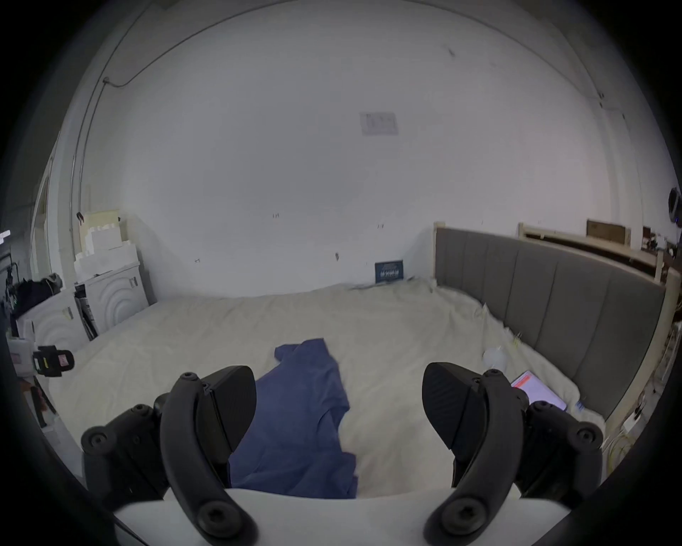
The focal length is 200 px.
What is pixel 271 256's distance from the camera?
119.9cm

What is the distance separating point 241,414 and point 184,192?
1.591 meters

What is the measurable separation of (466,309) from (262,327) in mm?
809

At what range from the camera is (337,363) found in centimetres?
53.1

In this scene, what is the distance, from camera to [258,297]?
115.4 centimetres

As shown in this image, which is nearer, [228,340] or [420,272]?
[228,340]

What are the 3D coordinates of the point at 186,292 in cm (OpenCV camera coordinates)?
(-119.0, 14.7, 125.4)

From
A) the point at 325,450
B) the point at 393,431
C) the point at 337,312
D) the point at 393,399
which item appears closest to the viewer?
the point at 325,450

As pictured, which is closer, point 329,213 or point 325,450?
point 325,450

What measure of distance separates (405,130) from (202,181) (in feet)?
4.463

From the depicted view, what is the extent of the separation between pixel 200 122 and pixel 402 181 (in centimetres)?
148.2

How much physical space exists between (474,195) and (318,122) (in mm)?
1110

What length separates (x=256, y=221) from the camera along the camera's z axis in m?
1.146

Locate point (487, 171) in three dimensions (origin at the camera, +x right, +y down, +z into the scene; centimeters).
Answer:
(102.6, -71.4, 105.9)

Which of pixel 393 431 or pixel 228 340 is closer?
pixel 393 431

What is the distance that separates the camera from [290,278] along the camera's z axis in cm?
123.4

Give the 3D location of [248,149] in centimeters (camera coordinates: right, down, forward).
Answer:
(-58.1, -77.9, 102.5)

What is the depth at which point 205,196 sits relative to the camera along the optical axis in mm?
1091

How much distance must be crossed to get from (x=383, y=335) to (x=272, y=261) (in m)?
0.848

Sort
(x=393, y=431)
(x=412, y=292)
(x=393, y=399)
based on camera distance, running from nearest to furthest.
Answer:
1. (x=393, y=431)
2. (x=393, y=399)
3. (x=412, y=292)

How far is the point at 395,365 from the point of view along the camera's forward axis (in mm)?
492

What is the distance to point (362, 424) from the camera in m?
0.339

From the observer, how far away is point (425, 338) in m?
0.576
